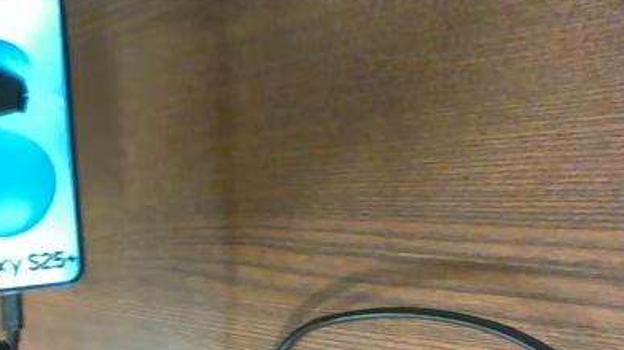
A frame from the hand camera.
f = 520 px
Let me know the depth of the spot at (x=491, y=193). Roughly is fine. 21 centimetres
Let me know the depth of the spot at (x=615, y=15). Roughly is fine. 20 centimetres
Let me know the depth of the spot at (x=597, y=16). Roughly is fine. 20 centimetres
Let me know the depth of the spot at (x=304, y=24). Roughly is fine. 26 centimetres
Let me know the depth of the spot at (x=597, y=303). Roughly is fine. 19 centimetres
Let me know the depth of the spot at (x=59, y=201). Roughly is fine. 26 centimetres
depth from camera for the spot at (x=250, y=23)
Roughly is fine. 28 centimetres
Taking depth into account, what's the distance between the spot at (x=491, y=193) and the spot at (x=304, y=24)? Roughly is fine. 12 centimetres
